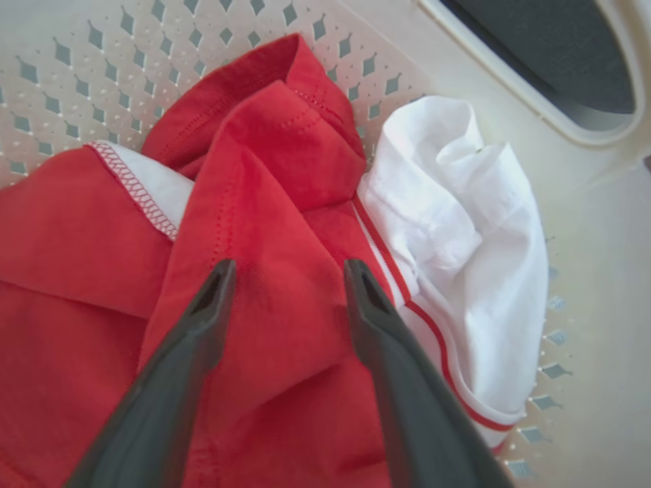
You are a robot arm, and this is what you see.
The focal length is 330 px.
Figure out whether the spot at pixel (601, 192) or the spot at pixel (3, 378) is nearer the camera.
spot at pixel (3, 378)

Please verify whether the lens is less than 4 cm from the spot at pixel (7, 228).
No.

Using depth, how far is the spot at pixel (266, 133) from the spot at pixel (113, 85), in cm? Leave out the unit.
6.3

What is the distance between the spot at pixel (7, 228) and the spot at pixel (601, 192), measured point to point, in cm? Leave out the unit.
19.5

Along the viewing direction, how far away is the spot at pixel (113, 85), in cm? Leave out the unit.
11.7

